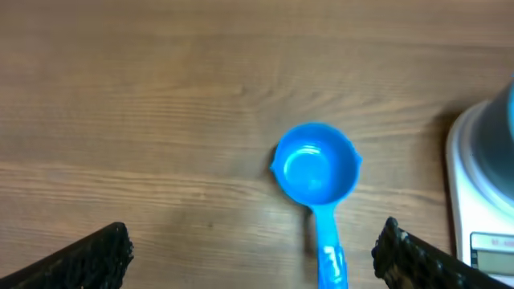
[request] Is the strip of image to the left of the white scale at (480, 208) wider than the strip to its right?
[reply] yes
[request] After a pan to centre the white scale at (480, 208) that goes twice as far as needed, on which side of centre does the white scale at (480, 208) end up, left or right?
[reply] left
